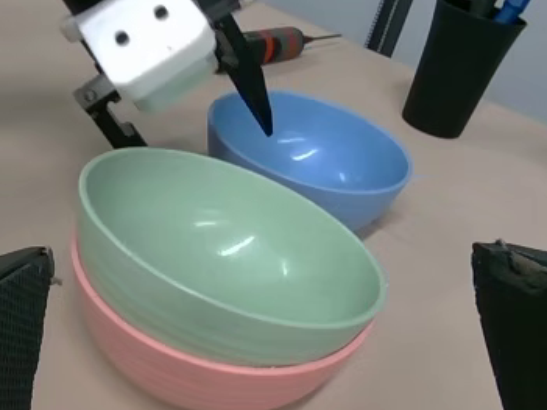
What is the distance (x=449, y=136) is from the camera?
606 millimetres

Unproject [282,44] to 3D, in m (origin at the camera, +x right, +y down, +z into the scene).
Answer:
(0.009, -0.167, 0.644)

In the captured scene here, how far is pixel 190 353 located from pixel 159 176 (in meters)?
0.107

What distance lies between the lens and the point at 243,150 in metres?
0.400

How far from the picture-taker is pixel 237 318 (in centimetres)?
20.7

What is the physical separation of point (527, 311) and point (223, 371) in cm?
14.6

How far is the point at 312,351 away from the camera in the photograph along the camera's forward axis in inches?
8.82

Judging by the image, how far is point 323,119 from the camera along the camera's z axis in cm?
42.7

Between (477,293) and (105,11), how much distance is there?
226 mm

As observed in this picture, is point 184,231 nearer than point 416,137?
Yes

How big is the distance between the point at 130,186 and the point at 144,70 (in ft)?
0.176

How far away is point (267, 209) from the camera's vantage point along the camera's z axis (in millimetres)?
318

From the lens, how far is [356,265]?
11.32 inches

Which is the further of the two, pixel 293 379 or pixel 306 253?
pixel 306 253

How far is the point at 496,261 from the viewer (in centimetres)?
9.9

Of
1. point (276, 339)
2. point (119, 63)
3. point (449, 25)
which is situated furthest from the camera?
point (449, 25)

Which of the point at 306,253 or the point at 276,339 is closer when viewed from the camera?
the point at 276,339

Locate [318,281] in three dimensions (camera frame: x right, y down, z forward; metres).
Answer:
(0.021, 0.036, 0.298)

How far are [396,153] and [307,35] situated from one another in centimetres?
41.6

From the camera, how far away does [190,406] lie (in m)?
0.235

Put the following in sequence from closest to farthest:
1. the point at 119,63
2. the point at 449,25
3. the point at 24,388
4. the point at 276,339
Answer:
the point at 24,388 < the point at 276,339 < the point at 119,63 < the point at 449,25

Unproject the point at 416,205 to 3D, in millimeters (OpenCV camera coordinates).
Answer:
(105, 0, 468)
